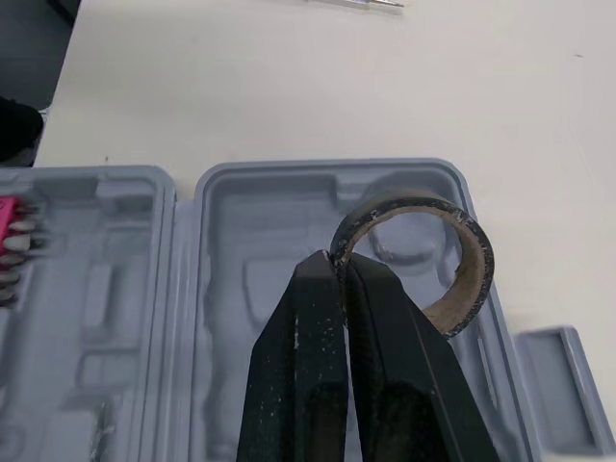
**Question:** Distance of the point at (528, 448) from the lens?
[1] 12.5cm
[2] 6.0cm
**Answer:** 1

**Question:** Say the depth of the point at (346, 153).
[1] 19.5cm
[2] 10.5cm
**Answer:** 1

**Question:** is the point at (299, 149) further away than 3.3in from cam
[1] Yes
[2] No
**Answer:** 1

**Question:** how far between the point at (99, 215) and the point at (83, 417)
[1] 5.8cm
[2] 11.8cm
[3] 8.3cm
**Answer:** 3

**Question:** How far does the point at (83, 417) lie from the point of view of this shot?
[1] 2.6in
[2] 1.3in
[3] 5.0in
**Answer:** 3

